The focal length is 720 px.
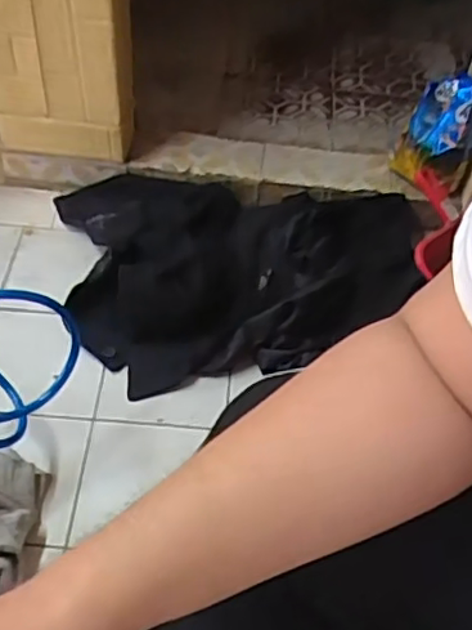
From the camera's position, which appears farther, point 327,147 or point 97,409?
point 327,147

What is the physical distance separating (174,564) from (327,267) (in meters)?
0.94

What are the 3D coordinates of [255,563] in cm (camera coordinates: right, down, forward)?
(1.0, 12.2, 35.1)

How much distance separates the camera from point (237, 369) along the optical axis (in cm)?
115.5

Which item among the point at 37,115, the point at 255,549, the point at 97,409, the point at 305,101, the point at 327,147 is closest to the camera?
the point at 255,549

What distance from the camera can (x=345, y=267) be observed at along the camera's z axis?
4.036 feet

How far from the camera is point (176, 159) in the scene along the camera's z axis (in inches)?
55.93

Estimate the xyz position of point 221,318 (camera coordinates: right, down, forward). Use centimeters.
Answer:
(-2.3, 0.6, 116.6)

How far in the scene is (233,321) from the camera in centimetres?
116.6

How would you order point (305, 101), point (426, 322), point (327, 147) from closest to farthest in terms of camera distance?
point (426, 322), point (327, 147), point (305, 101)

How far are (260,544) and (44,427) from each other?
31.46 inches

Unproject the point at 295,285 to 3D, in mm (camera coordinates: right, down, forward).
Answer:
(98, -49, 1191)

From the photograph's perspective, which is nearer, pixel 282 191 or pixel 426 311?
pixel 426 311

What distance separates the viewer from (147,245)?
121.5 centimetres

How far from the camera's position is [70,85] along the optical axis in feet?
4.17

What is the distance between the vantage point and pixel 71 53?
1.22 m

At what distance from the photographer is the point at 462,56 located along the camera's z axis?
185.6 cm

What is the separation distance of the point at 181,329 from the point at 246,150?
1.565 ft

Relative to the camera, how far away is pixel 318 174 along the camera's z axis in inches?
57.01

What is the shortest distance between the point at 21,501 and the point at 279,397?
683 millimetres

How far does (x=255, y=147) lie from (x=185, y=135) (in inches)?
5.59

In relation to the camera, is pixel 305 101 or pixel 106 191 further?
pixel 305 101

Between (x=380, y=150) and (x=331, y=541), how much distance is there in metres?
1.26
